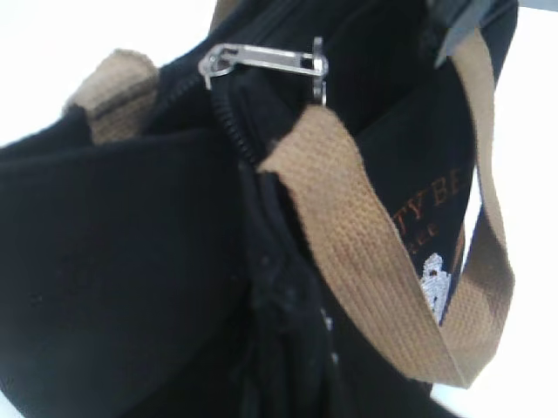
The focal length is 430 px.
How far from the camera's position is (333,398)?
2.63 inches

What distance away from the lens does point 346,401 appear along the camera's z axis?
6.5 cm

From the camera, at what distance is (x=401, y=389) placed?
70mm

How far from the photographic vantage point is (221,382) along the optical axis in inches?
2.77

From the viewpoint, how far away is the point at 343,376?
0.07 meters
